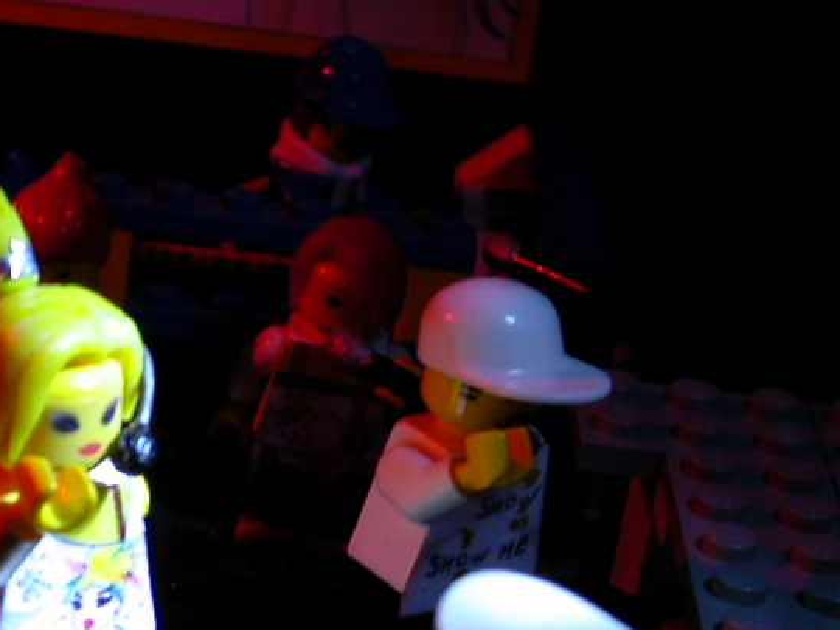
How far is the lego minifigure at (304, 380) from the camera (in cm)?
26.5
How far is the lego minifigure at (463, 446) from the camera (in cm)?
23.0
